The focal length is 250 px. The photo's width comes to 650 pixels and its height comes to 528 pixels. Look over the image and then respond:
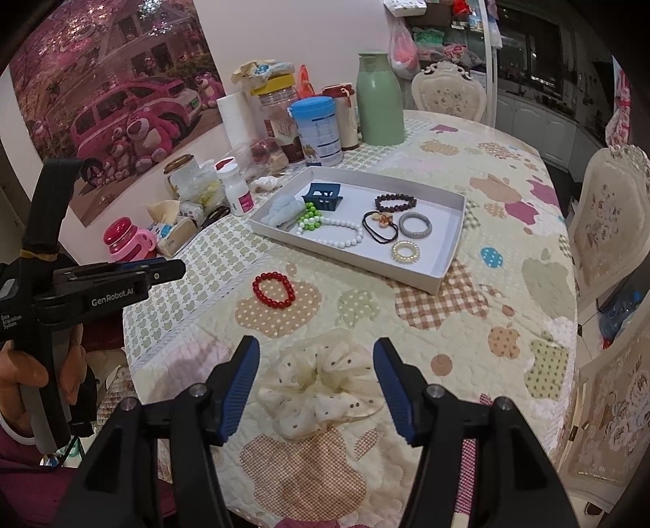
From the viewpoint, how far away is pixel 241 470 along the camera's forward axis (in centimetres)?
20.0

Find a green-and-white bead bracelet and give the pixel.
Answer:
[310, 221]

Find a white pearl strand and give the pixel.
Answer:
[345,236]

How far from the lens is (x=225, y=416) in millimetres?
70

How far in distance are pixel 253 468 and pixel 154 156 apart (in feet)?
2.114

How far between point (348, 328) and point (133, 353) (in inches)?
13.98

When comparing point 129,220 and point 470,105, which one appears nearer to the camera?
point 129,220

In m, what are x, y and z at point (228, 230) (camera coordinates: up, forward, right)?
(0.095, 0.474, -0.172)

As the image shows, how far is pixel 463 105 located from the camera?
1038mm

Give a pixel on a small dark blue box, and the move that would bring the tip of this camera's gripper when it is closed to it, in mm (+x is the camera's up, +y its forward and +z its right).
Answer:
[323, 196], offset (183, 303, 17)

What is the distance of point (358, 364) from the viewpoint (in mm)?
227

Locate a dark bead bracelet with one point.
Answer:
(396, 202)

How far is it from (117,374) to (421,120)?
58.78 inches

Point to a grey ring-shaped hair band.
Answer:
(414, 224)

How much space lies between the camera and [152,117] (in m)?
0.402

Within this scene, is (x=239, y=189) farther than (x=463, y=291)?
Yes

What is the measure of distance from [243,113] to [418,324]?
24.85 inches

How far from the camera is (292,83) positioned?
502 millimetres

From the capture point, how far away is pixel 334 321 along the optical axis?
0.993ft

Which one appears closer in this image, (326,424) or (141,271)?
(141,271)

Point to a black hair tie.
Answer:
(376, 226)

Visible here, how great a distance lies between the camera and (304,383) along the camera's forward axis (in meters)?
0.230

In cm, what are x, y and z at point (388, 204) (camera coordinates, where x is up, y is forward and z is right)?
(13.3, 42.5, 13.7)
